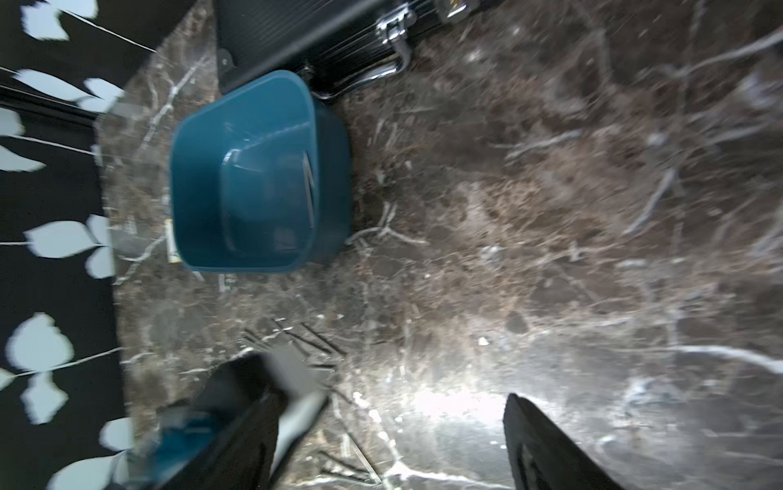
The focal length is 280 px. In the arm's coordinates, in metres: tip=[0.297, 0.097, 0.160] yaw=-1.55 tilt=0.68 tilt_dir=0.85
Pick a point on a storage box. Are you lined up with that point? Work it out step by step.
Storage box: pixel (198, 178)
Spot straight below the gripper: (484, 314)
Error right in the picture ≈ -0.348 m
Error up in the picture ≈ 0.131 m
Picture right, in the arm's axes = (cos(yaw), sin(yaw)) = (cos(-1.55), sin(-1.55)) = (0.021, -1.000)
Picture up, in the arm's axes = (-sin(yaw), cos(yaw)) = (1.000, 0.021)
Move = error right * picture right + error up * picture up = -0.348 * (0.021, -1.000) + 0.131 * (1.000, 0.021) = (0.124, 0.351) m
Goal = tip + move = (0.297, 0.097) + (0.124, 0.351) = (0.421, 0.448) m
Length of the move = sqrt(0.124^2 + 0.351^2) = 0.372 m
Lined up (within 0.02 m)? 0.372 >= 0.02, so no
